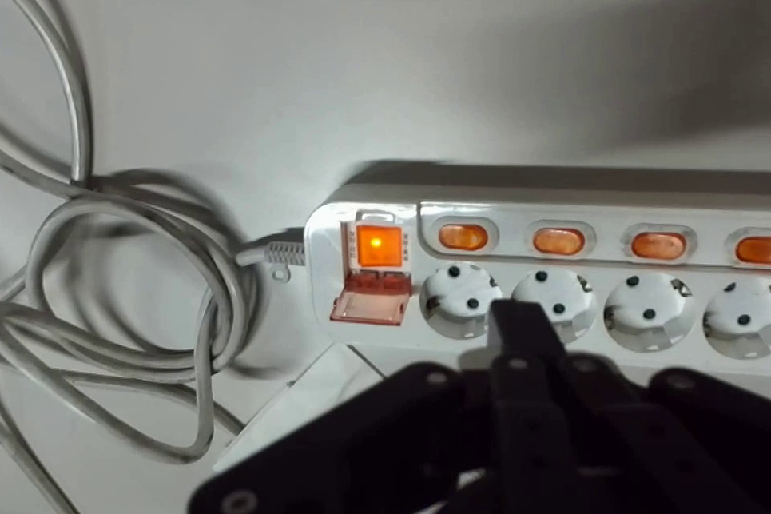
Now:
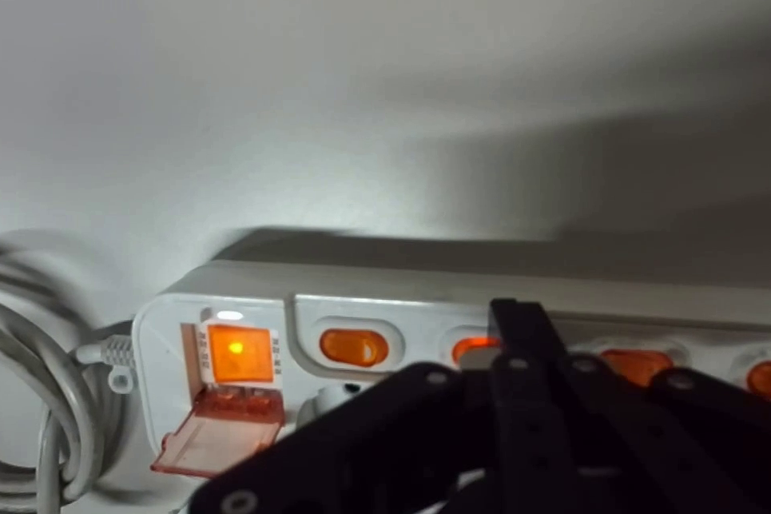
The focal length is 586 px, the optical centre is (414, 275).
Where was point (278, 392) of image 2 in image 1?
[404, 274]
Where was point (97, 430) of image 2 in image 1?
[245, 313]
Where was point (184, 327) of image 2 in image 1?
[342, 226]
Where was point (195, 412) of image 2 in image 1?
[346, 288]
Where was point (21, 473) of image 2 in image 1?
[174, 354]
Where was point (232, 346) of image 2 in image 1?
[373, 241]
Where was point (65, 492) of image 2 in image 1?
[213, 363]
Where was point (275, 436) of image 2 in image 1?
[405, 301]
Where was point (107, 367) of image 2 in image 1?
[259, 267]
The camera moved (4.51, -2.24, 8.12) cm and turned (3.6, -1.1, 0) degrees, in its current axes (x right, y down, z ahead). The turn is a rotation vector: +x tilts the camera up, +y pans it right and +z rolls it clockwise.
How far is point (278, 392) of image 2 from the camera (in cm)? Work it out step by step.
In image 1: (404, 274)
Lens distortion: small
Without the rotation = (404, 274) rotated by (-3.6, 1.1, 0) degrees = (415, 311)
Disparity in x = 415 − 278 = 137 px
Pixels from centre = 415 − 414 = 1 px
Depth = (focal length × move right − pixels from centre × move ahead) ÷ disparity = (586 × 4.51 − 1 × 8.12) ÷ 137 = (2642.86 − 8.12) ÷ 137 = 2634.74 ÷ 137 = 19.2 cm
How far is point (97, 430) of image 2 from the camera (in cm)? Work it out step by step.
In image 1: (245, 313)
Lens distortion: small
Without the rotation = (245, 313) rotated by (-3.6, 1.1, 0) degrees = (256, 350)
Disparity in x = 256 − 97 = 159 px
Pixels from centre = 256 − 414 = -158 px
Depth = (focal length × move right − pixels from centre × move ahead) ÷ disparity = (586 × 4.51 − (-158) × 8.12) ÷ 159 = (2642.86 − (-1282.96)) ÷ 159 = 3925.82 ÷ 159 = 24.7 cm
